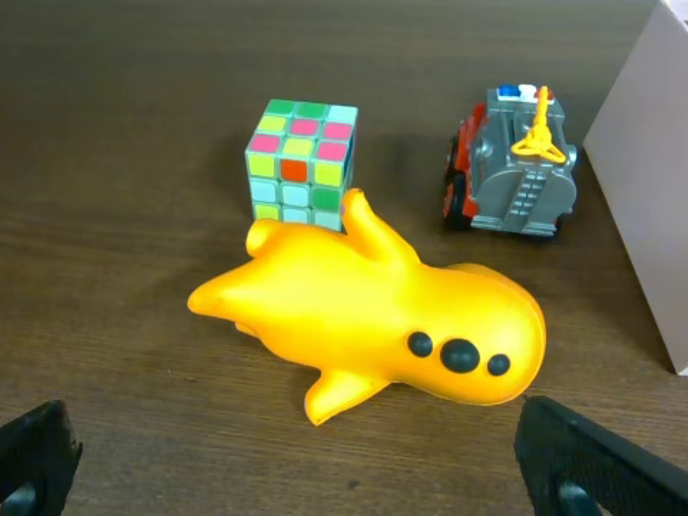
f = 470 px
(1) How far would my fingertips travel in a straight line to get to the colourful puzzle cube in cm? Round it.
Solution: 18
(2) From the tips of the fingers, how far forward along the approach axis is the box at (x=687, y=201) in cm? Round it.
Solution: 14
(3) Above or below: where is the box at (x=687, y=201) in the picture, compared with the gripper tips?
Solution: above
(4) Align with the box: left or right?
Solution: right
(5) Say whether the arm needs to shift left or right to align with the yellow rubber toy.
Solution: right
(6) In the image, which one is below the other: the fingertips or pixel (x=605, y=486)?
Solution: pixel (x=605, y=486)
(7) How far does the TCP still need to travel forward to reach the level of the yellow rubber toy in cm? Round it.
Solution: 9
